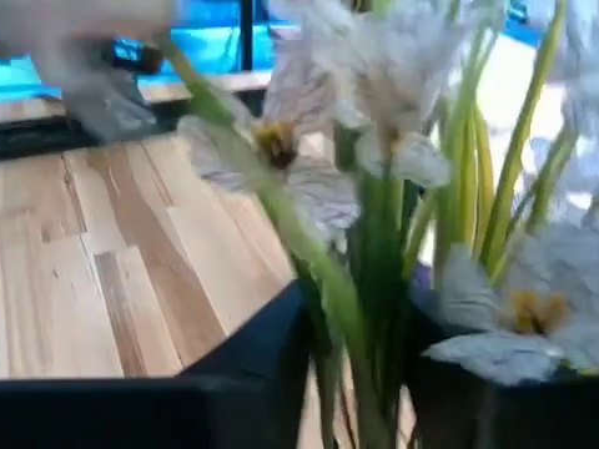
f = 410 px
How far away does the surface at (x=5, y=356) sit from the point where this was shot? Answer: The camera is 34.5 cm from the surface at (x=5, y=356).
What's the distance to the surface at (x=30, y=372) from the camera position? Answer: 33.6 cm.
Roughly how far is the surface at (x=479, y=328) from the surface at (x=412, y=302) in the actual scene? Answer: I get 1.8 cm.
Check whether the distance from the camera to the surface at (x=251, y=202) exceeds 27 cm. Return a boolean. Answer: true
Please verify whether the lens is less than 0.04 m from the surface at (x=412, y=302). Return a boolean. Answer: false
